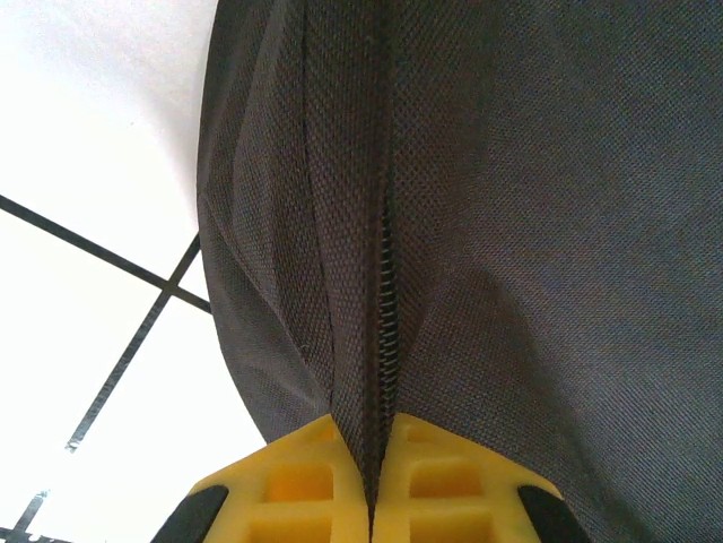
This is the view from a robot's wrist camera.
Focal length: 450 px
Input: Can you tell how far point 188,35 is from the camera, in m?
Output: Close to 0.156 m.
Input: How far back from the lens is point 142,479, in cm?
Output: Depth: 17.1 cm.
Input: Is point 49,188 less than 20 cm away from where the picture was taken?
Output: yes
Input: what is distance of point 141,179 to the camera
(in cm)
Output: 15.6 cm, roughly.
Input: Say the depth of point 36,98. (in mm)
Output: Close to 141 mm.
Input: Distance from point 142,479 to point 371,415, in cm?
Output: About 14.2 cm.
